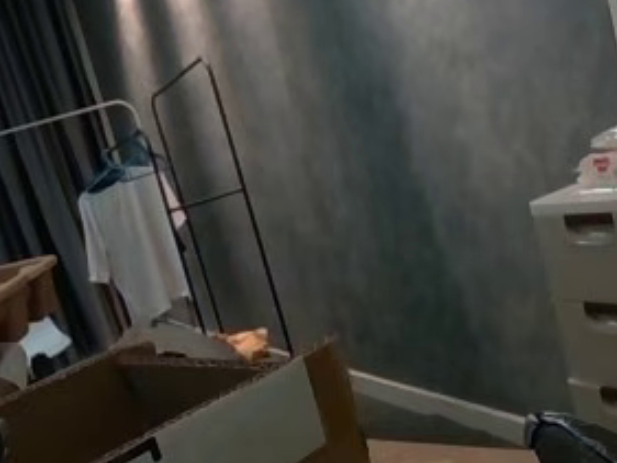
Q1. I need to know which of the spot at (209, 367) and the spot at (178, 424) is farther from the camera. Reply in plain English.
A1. That's the spot at (209, 367).

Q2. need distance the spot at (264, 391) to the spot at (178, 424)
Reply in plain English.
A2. About 3.3 cm apart.

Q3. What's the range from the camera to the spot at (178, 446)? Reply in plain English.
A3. 22.9 cm from the camera.

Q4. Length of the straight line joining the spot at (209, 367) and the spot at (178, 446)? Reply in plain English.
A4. ~8.4 cm

